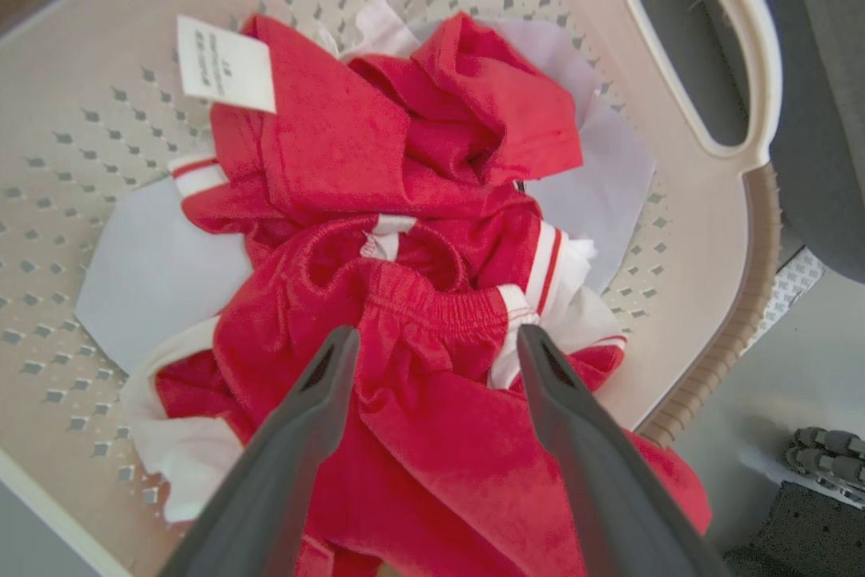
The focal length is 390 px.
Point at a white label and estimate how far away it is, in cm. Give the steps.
Location: (225, 64)
Edges: (218, 102), (233, 31)
Size in pixels = √((233 - 218)² + (102 - 31)²) = 73 px
Real size ≈ 2.6 cm
Distance = focal length · real size / size in pixels = 390 · 2.6 / 73 = 13.9 cm
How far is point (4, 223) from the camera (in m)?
0.129
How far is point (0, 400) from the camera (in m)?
0.119
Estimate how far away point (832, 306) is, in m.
0.413
